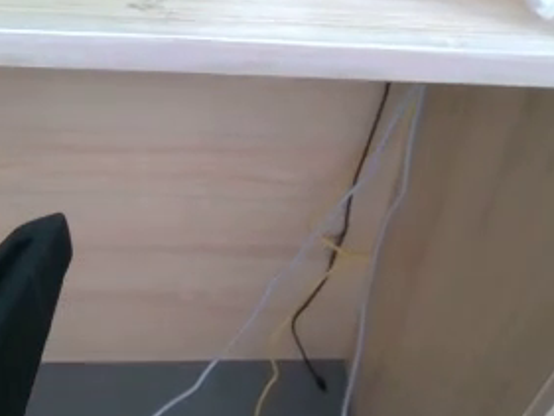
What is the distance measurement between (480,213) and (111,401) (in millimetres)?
818

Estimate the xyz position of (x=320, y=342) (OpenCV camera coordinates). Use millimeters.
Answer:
(85, 264, 1285)

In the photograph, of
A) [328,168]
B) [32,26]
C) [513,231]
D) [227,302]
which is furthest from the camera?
[227,302]

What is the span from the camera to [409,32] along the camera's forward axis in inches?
13.53

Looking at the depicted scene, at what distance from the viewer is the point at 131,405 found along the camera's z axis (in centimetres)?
122.7

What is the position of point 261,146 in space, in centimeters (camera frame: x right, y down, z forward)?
(-2.3, -8.6, 96.9)

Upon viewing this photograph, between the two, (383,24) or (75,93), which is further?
(75,93)

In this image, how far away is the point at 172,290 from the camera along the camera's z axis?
116.0 centimetres

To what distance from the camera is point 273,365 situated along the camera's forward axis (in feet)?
4.294

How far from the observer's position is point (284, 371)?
1.299m

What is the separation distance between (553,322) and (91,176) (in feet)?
2.204

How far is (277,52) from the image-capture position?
32.5cm

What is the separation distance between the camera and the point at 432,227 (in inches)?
33.98

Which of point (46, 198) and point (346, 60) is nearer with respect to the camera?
point (346, 60)

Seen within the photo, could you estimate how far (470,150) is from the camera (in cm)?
75.8

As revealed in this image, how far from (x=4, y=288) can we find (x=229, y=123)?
839mm

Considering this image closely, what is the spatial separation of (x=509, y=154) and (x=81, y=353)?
2.997 feet

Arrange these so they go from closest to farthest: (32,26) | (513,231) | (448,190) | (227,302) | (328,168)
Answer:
(32,26), (513,231), (448,190), (328,168), (227,302)

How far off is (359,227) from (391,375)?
24.3 cm

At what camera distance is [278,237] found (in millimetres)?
1094

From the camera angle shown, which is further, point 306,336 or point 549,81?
point 306,336

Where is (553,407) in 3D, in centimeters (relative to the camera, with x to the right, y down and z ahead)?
(24.6, 17.8, 58.1)

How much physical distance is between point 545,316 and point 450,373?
0.230 meters
